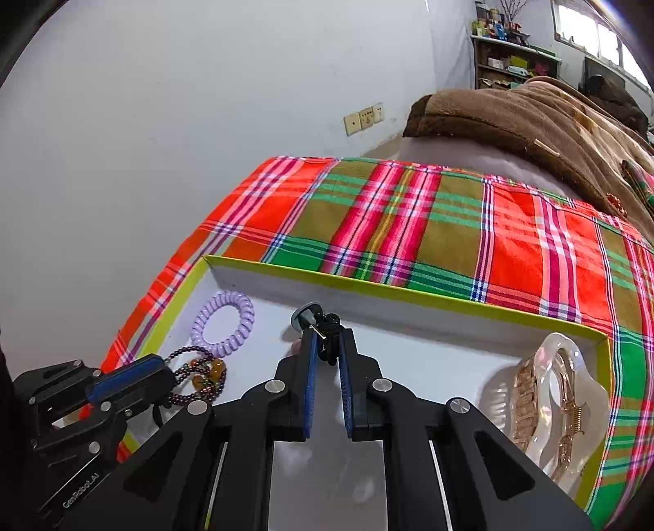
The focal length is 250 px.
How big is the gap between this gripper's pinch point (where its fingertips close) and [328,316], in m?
0.014

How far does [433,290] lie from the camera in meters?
0.146

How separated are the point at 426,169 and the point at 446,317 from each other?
16.5 cm

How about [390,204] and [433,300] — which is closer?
[433,300]

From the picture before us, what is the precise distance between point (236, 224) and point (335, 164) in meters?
0.121

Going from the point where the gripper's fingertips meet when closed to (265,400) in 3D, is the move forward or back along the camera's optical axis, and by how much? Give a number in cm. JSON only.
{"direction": "back", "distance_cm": 5.9}

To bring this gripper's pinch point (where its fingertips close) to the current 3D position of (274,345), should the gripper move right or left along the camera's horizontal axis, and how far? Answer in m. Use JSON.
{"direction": "left", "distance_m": 0.033}

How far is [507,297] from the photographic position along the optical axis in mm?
127

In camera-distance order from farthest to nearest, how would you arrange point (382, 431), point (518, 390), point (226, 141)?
point (226, 141), point (518, 390), point (382, 431)

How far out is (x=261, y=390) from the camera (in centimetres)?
7.5

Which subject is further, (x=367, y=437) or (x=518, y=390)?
(x=518, y=390)

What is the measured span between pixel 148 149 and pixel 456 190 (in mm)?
735

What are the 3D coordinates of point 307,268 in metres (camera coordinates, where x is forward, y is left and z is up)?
(0.184, 0.013, 0.004)

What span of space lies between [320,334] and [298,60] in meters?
0.900

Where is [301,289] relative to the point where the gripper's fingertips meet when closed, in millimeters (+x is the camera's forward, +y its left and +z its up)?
(23, 16, 27)

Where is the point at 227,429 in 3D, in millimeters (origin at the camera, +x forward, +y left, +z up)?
(63, 31, -49)

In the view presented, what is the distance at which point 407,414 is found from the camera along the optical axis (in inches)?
2.46

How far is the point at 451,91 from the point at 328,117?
65.6 cm

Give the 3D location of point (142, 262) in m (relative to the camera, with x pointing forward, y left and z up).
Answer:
(0.661, 0.598, 0.037)

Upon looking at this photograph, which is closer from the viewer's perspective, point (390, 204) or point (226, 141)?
point (390, 204)

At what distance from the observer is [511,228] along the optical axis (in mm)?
153

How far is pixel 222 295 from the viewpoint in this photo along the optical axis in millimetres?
181

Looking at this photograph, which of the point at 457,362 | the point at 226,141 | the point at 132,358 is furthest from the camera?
the point at 226,141

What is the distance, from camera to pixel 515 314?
96 mm

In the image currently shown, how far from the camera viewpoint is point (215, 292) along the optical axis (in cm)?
18.8

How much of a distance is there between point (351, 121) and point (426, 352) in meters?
1.038

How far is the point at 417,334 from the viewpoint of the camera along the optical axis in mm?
132
